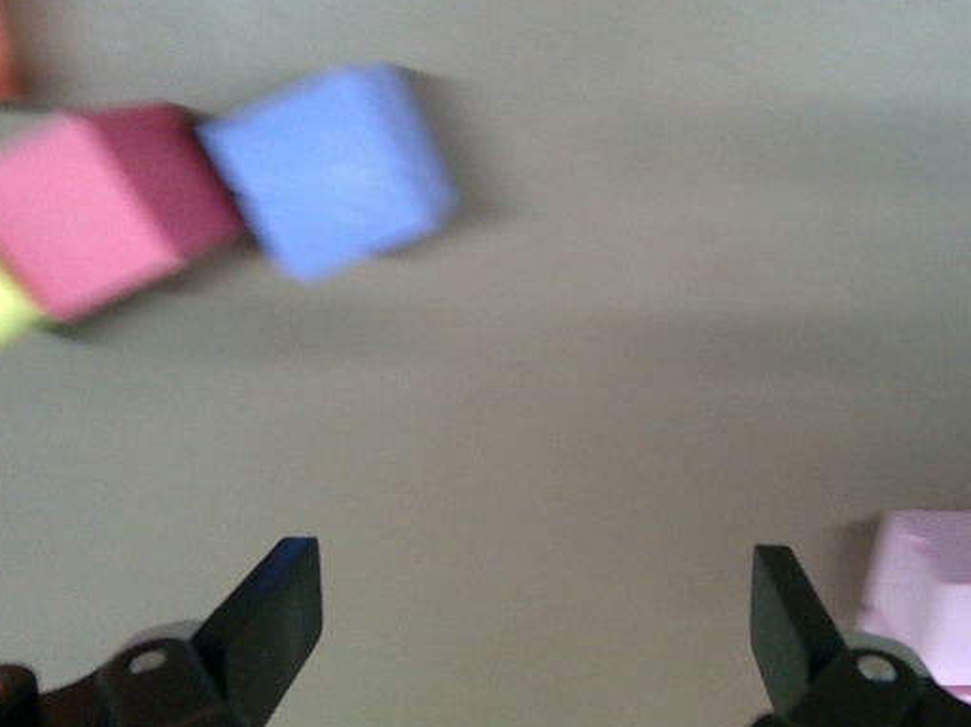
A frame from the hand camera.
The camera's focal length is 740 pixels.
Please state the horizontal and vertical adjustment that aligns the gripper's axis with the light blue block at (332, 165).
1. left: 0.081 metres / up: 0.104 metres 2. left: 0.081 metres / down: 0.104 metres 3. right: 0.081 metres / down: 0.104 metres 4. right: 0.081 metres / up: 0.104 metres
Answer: 1.
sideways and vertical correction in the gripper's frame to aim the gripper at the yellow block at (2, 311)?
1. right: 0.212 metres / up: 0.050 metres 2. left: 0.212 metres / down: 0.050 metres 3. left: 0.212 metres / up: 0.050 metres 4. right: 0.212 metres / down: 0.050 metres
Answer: 3.
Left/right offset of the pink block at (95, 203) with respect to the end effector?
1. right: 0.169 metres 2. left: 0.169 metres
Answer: 2.
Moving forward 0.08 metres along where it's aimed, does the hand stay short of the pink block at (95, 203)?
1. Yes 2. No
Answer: 1.
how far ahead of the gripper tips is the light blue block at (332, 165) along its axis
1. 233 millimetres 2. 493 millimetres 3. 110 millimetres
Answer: 3.
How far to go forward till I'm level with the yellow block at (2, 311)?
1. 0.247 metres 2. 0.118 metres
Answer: 2.
